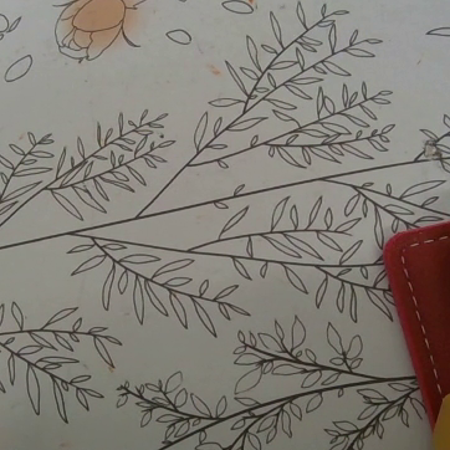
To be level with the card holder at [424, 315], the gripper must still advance 14 mm.
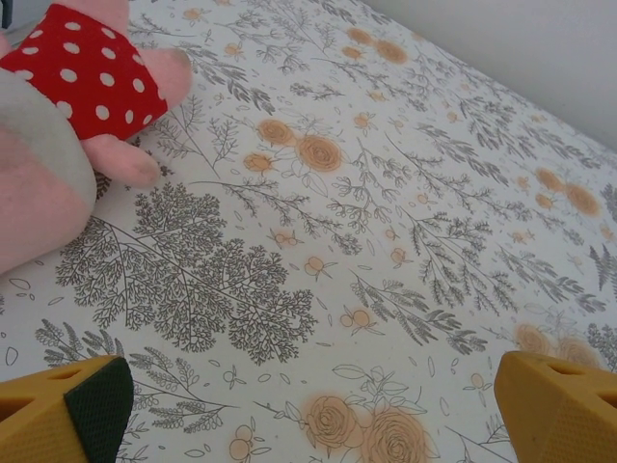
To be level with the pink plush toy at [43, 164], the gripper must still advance 102 mm.
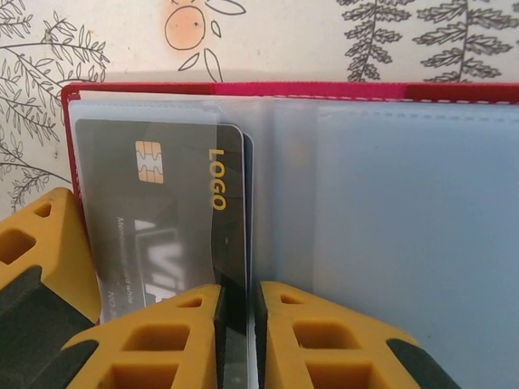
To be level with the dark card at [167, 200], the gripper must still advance 13 mm.
